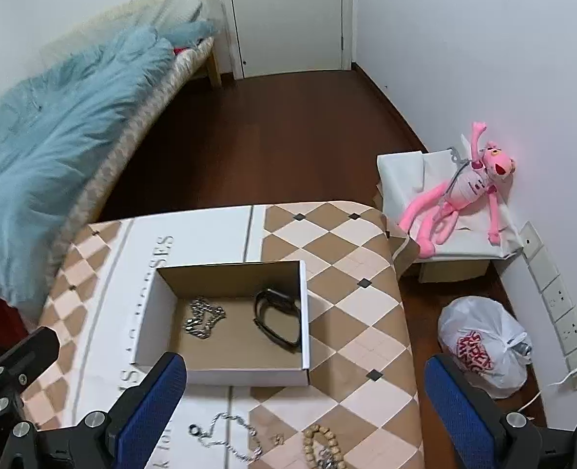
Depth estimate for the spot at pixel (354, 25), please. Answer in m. 1.879 m
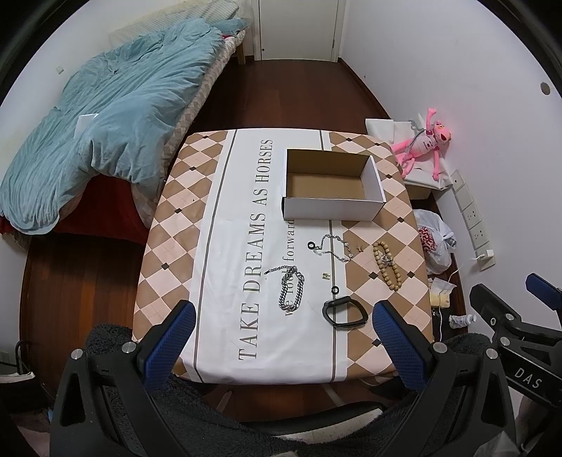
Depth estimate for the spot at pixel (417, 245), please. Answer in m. 0.387 m
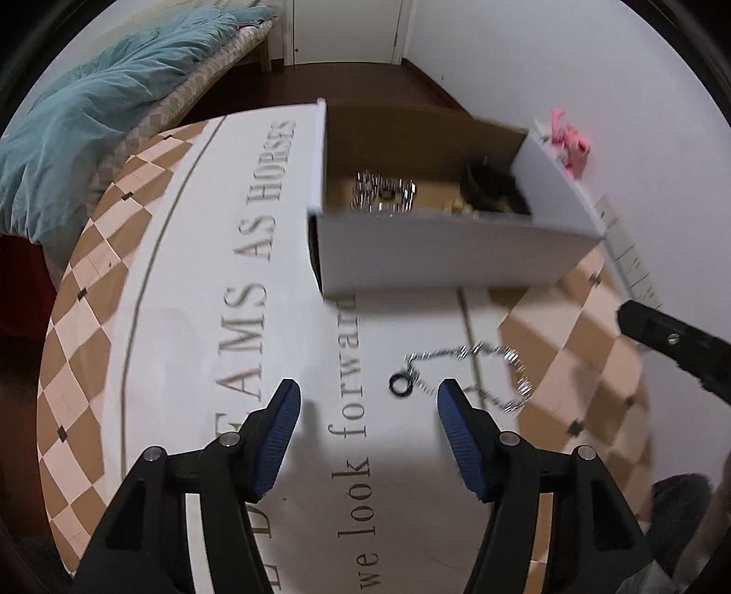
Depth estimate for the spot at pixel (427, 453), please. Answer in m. 0.135 m
